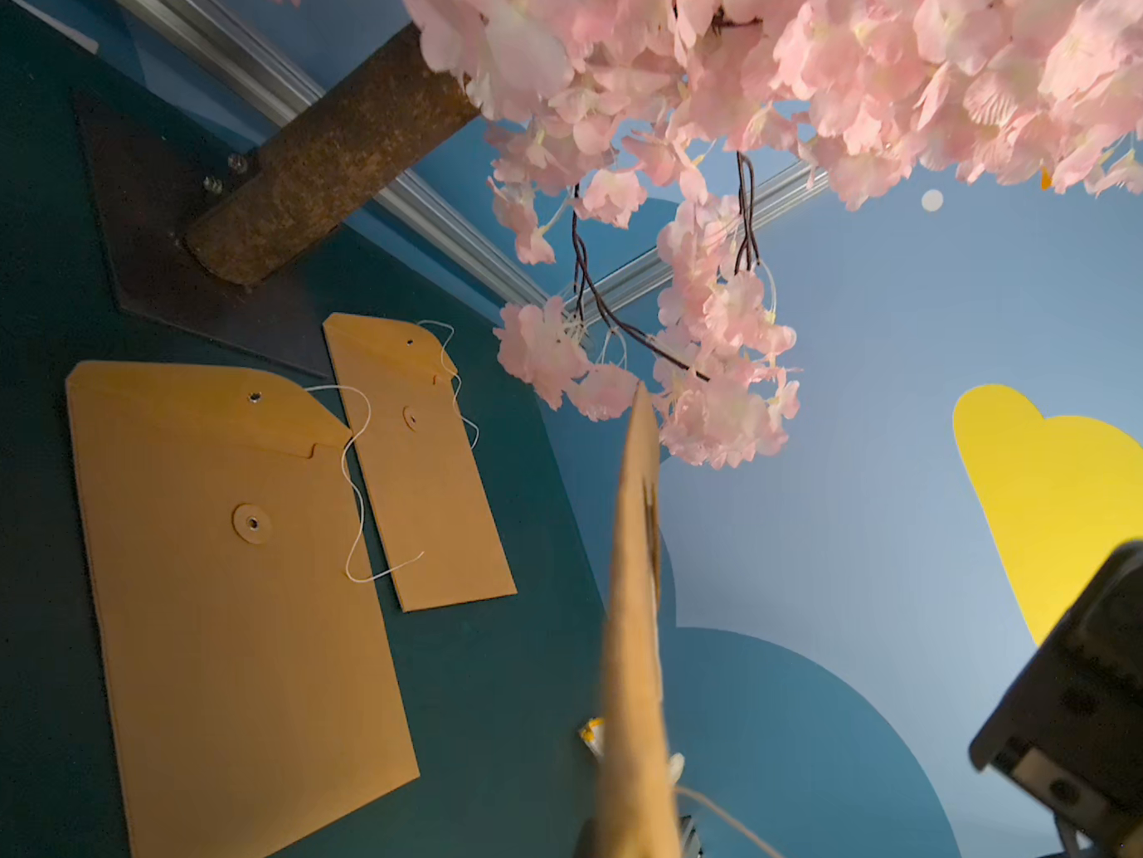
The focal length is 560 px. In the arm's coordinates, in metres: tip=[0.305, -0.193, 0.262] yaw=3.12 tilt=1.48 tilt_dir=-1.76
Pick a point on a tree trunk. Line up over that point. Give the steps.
Tree trunk: pixel (319, 174)
Where the gripper would land: below the image
Offset right in the image ≈ -0.122 m
Offset up in the image ≈ 0.324 m
Image right, in the arm's axes = (cos(yaw), sin(yaw)) = (cos(3.12), sin(3.12)) = (-1.000, 0.022)
Image up, in the arm's axes = (-sin(yaw), cos(yaw)) = (-0.022, -1.000)
Move = offset right × image right + offset up × image up = -0.122 × (-1.000, 0.022) + 0.324 × (-0.022, -1.000) = (0.115, -0.327) m
Goal = tip + move = (0.305, -0.193) + (0.115, -0.327) = (0.420, -0.520) m
Distance to move = √(0.115² + (-0.327)²) = 0.347 m
Lined up before the move (within 0.02 m)? 0.347 ≥ 0.02, so no
